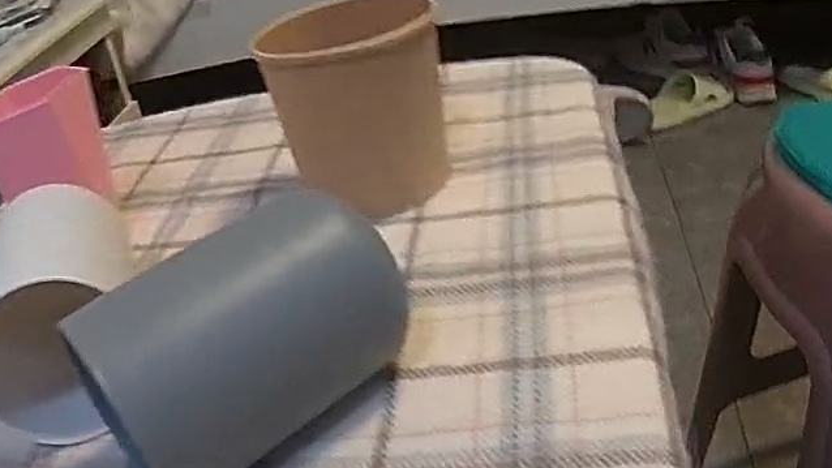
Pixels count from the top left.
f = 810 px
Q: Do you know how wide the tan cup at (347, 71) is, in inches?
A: around 2.9 inches
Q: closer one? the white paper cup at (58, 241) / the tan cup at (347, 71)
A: the white paper cup
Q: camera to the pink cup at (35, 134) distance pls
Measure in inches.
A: around 12.7 inches
